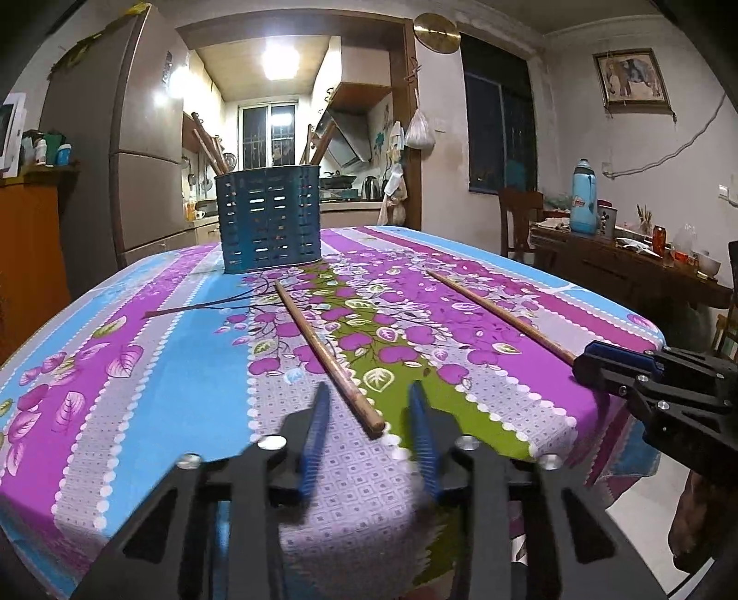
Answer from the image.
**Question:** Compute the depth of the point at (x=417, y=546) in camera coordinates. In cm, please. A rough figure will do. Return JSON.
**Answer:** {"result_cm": 8}

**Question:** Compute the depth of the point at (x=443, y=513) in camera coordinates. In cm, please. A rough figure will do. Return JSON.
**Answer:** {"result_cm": 8}

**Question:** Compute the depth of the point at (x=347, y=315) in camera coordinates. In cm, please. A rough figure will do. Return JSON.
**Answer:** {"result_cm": 23}

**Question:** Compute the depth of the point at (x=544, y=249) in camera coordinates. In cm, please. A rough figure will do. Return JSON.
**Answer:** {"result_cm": 95}

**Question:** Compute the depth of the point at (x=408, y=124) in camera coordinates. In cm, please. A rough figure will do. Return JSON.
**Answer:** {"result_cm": 139}

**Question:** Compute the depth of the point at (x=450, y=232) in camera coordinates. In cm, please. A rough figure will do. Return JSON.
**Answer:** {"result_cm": 169}

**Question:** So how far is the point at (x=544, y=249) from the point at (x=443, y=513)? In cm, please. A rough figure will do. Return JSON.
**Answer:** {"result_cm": 114}

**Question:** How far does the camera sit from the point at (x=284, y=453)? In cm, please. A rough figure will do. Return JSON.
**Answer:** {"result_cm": 8}

